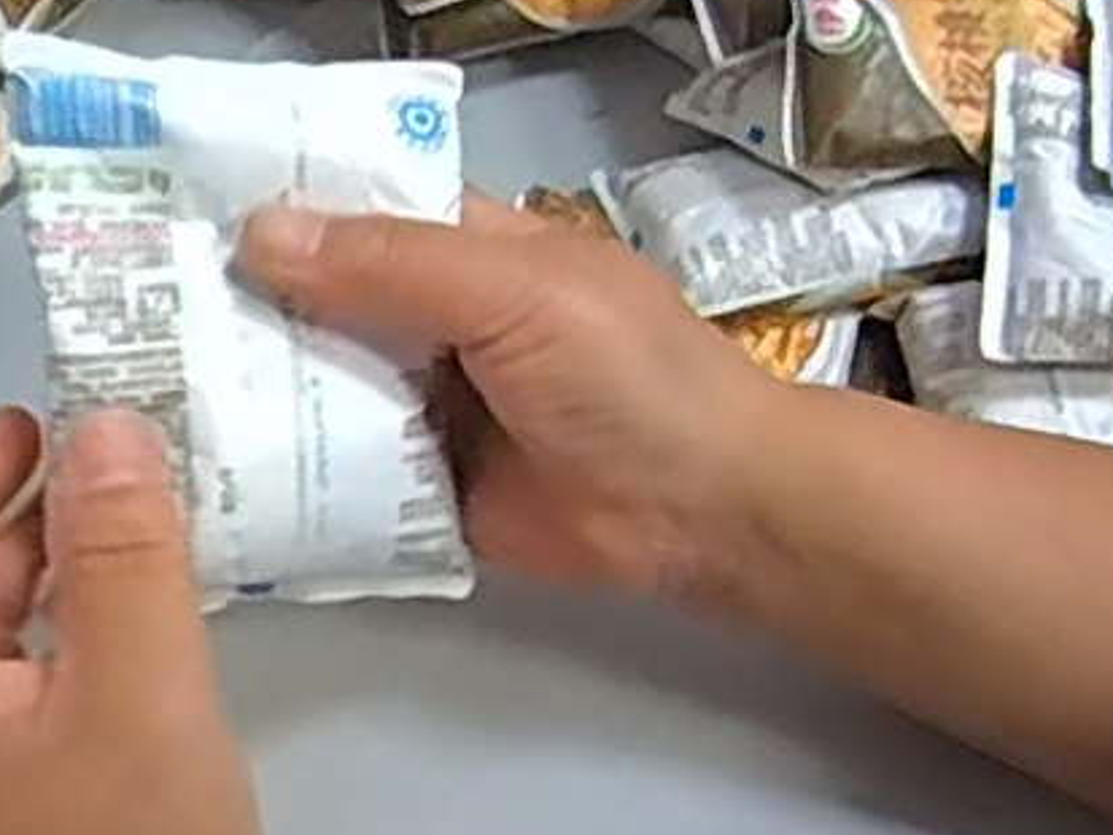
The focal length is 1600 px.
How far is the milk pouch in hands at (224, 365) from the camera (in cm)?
35.9
